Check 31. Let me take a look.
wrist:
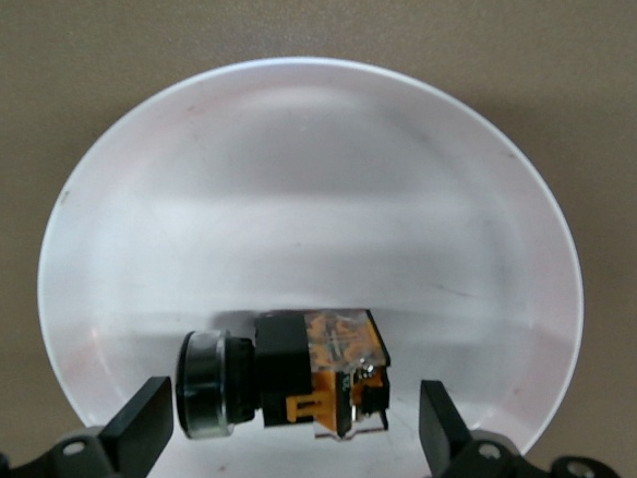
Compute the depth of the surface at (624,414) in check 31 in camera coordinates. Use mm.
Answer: 172
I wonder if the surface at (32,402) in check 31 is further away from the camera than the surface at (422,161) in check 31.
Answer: yes
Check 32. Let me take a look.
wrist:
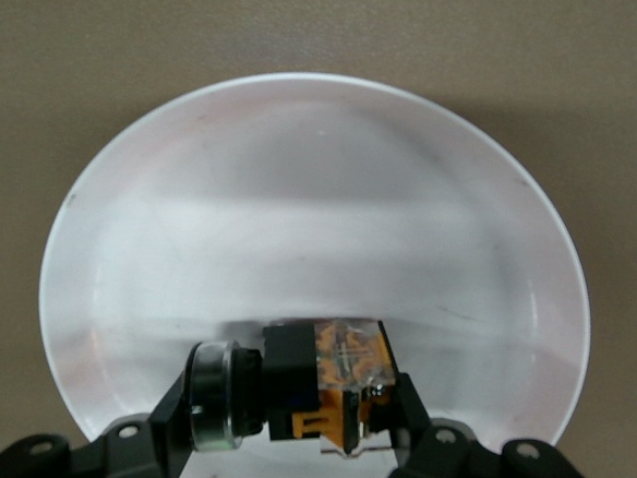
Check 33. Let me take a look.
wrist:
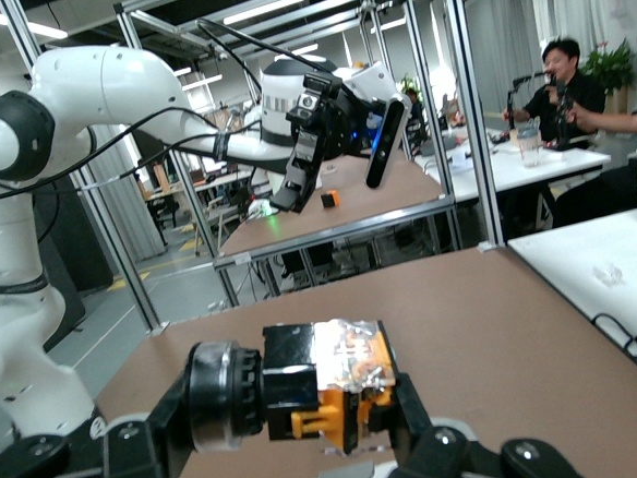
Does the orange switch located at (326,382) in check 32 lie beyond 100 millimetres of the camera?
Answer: yes
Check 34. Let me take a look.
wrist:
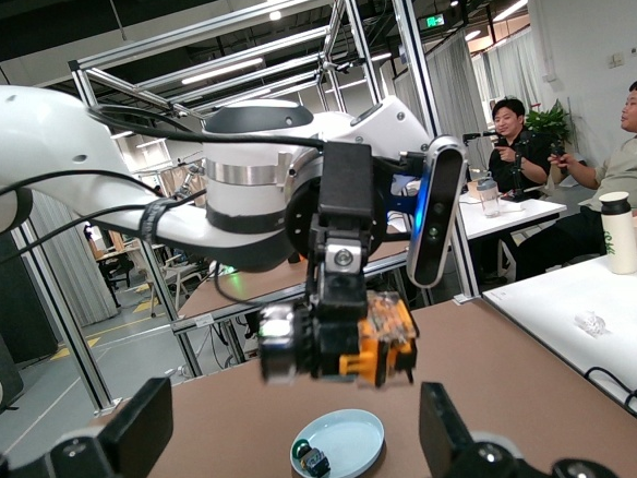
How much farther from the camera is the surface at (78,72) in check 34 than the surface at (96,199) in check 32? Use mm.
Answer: 1841
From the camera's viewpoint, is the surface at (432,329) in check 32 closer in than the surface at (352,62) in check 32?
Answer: no
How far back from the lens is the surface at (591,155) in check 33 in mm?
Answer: 2010
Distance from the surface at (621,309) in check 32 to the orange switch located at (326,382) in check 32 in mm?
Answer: 111
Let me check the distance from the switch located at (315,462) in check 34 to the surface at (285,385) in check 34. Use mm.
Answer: 349
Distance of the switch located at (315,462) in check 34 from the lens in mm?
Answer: 745
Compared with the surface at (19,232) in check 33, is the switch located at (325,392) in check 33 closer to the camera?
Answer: yes
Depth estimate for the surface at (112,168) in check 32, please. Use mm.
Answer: 127
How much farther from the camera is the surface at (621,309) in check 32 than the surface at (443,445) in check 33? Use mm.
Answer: 42
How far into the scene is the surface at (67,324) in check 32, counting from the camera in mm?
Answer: 150
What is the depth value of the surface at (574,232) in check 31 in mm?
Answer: 148
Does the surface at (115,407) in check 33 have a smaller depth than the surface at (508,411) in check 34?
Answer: no
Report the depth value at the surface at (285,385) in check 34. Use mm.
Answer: 1084
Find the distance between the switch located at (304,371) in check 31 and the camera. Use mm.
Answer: 134
